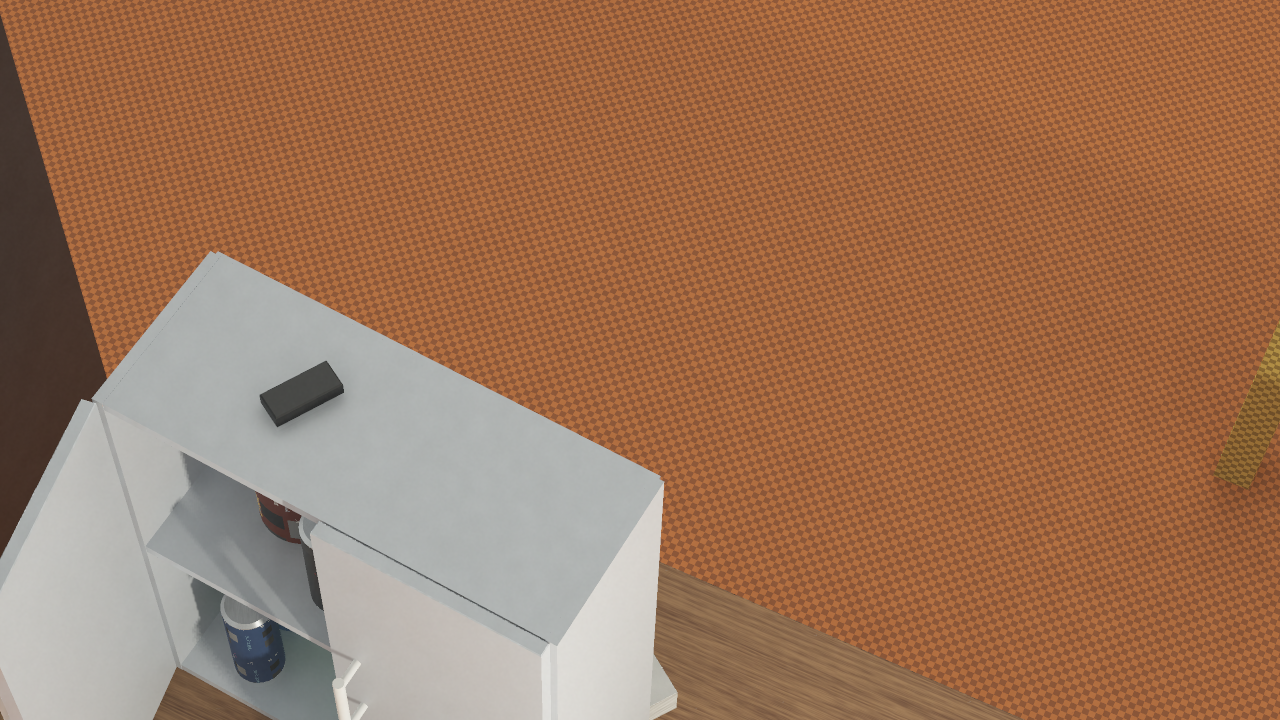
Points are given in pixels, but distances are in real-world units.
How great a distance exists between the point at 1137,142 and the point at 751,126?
2.033ft

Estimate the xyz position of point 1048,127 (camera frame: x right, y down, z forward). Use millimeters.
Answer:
(657, -374, 4123)

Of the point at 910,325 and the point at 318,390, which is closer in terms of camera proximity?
the point at 318,390

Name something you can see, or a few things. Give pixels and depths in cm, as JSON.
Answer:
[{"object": "can", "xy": [252, 642], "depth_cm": 257.2}]

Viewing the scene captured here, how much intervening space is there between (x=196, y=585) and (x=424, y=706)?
15.02 inches

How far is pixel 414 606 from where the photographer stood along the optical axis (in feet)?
7.090

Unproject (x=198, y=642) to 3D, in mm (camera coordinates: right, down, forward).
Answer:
(-462, 295, 2680)

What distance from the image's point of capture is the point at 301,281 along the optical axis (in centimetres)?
393.3

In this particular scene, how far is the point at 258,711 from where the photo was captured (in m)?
2.652

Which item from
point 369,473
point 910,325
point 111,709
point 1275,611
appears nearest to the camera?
point 369,473

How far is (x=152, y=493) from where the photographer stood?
240.2 cm

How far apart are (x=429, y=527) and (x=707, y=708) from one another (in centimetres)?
60.3

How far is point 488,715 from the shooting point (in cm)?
226.8

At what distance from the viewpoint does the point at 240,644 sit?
8.457 ft

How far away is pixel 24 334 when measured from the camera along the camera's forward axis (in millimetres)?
2799

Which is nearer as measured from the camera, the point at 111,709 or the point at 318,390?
the point at 318,390

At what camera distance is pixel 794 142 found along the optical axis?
4.095 metres

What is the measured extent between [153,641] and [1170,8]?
2.342 meters
